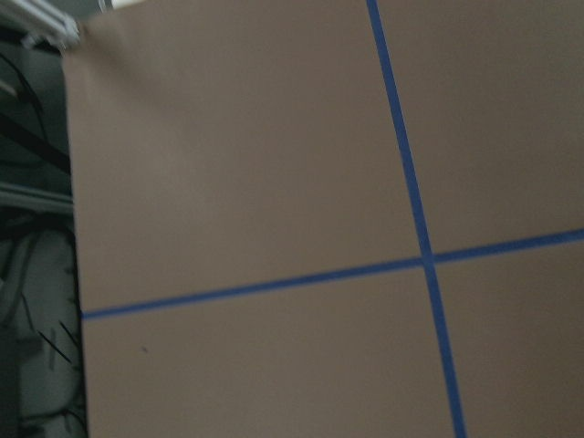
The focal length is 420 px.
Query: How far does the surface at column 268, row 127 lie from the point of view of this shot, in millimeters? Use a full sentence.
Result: In camera coordinates, the surface at column 268, row 127 has a depth of 463 mm.
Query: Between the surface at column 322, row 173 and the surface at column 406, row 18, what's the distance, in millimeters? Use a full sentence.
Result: The distance from the surface at column 322, row 173 to the surface at column 406, row 18 is 181 mm.
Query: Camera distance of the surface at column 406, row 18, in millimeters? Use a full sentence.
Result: The distance from the camera to the surface at column 406, row 18 comes out to 435 mm.
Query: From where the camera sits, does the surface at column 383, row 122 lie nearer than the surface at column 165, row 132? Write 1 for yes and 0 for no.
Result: 1
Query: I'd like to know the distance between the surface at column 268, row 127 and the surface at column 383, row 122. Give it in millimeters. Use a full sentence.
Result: The distance of the surface at column 268, row 127 from the surface at column 383, row 122 is about 123 mm.
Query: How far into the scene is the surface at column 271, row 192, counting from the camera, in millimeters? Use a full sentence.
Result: From where the picture was taken, the surface at column 271, row 192 is about 454 mm away.
